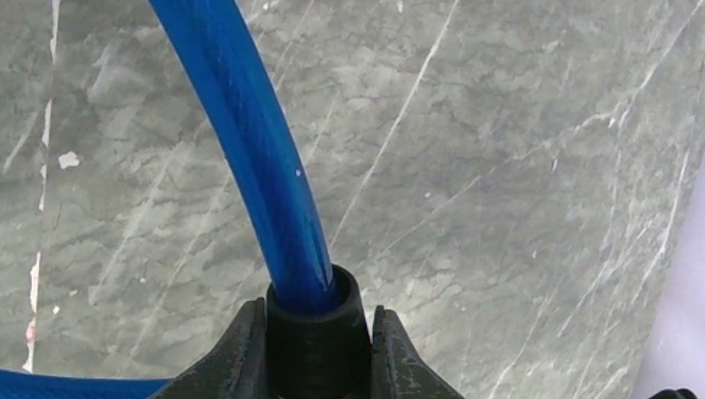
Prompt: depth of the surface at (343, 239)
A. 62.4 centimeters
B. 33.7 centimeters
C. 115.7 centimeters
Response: B

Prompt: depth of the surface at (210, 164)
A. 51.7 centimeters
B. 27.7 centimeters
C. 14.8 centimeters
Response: B

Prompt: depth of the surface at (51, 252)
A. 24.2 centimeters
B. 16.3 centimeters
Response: A

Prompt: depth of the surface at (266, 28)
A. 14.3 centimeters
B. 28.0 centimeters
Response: B

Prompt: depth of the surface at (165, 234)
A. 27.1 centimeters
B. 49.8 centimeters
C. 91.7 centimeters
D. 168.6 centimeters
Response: A

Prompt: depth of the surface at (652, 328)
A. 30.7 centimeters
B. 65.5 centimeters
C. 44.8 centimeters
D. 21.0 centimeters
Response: B

